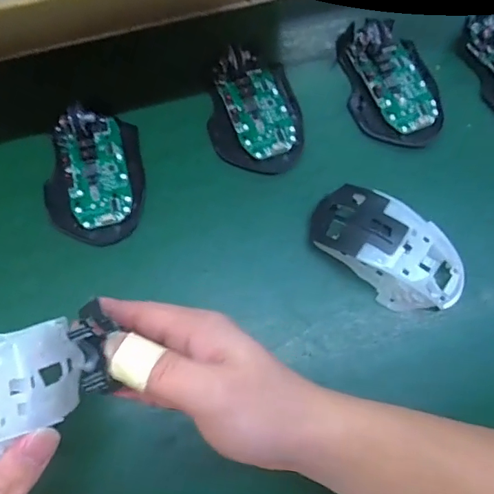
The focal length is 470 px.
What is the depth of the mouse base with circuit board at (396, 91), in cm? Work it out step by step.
Edges: (373, 18), (405, 147)
True size ≈ 11.0 cm
Size in pixels = √((405 - 373)² + (147 - 18)²) = 133 px
Depth = focal length · true size / size in pixels = 470 · 11.0 / 133 = 38.9 cm
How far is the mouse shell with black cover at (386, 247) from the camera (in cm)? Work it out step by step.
Edges: (328, 194), (453, 305)
True size ≈ 12.0 cm
Size in pixels = √((453 - 328)² + (305 - 194)²) = 167 px
Depth = focal length · true size / size in pixels = 470 · 12.0 / 167 = 33.8 cm
